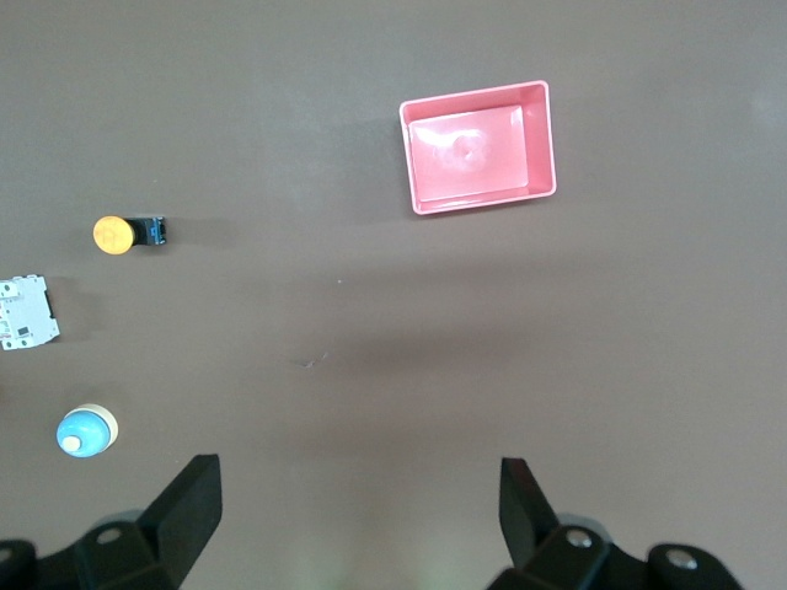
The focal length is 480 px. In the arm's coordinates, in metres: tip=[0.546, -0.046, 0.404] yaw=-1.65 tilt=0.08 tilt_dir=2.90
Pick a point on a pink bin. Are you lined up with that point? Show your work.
Pink bin: at (480, 144)
Spot straight below the gripper: (388, 282)
Error right in the picture ≈ 0.105 m
Error up in the picture ≈ 0.155 m
Picture right, in the arm's axes = (cos(yaw), sin(yaw)) = (cos(-1.65), sin(-1.65)) = (-0.079, -0.997)
Picture up, in the arm's axes = (-sin(yaw), cos(yaw)) = (0.997, -0.079)
Move = error right × picture right + error up × picture up = 0.105 × (-0.079, -0.997) + 0.155 × (0.997, -0.079) = (0.146, -0.117) m
Goal = tip + move = (0.546, -0.046) + (0.146, -0.117) = (0.692, -0.163) m
Length of the move = √(0.146² + (-0.117)²) = 0.187 m
Lined up (within 0.02 m)? 0.187 ≥ 0.02, so no
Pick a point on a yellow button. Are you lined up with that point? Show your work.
Yellow button: at (113, 234)
Spot straight below the gripper: (388, 282)
Error right in the picture ≈ -0.273 m
Error up in the picture ≈ 0.065 m
Picture right, in the arm's axes = (cos(yaw), sin(yaw)) = (cos(-1.65), sin(-1.65)) = (-0.079, -0.997)
Picture up, in the arm's axes = (-sin(yaw), cos(yaw)) = (0.997, -0.079)
Move = error right × picture right + error up × picture up = -0.273 × (-0.079, -0.997) + 0.065 × (0.997, -0.079) = (0.086, 0.267) m
Goal = tip + move = (0.546, -0.046) + (0.086, 0.267) = (0.632, 0.221) m
Length of the move = √(0.086² + 0.267²) = 0.281 m
Lined up (within 0.02 m)? 0.281 ≥ 0.02, so no
